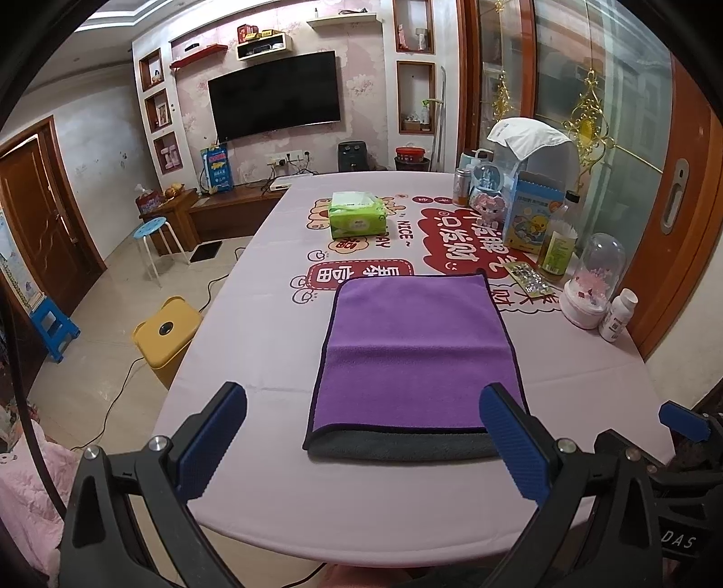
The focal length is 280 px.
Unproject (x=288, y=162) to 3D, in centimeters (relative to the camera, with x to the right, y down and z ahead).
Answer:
(-62.2, -126.4, 214.2)

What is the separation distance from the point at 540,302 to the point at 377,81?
83.45 inches

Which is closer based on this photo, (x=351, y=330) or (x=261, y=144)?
(x=351, y=330)

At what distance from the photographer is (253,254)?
2.088 ft

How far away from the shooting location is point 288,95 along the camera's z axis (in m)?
1.685

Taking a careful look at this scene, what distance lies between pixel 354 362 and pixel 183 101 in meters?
2.799

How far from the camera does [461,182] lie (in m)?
0.726

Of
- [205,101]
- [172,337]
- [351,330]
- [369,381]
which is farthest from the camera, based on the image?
[205,101]

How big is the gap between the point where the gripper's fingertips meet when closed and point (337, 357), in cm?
27.3

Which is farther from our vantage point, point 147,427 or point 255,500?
point 147,427

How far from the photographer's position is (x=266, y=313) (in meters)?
0.489

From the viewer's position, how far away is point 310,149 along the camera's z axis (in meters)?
2.078

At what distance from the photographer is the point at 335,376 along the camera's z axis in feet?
1.253

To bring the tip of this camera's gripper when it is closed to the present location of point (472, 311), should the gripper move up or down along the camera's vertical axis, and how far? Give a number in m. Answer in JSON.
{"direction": "up", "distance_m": 0.027}

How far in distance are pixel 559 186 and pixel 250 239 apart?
2246mm

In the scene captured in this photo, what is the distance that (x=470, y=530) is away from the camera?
0.219 metres

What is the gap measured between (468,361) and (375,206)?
16.97 inches

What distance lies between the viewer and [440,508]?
0.804 feet

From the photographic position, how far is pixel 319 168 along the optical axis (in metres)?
2.190

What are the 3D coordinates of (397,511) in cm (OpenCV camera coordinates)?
(4.2, 22.9, 24.8)

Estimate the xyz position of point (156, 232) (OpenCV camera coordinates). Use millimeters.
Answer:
(-1916, -696, 2029)

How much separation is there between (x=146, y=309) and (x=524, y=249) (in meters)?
2.320

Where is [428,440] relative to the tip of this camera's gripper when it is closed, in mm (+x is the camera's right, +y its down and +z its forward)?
(80, 121, 163)

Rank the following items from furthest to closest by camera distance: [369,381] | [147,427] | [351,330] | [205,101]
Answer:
[205,101] → [147,427] → [351,330] → [369,381]

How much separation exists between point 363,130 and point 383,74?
529 millimetres

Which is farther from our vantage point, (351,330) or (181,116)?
(181,116)

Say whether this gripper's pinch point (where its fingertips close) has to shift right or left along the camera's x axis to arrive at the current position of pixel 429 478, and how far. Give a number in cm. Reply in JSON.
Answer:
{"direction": "right", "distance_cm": 8.1}
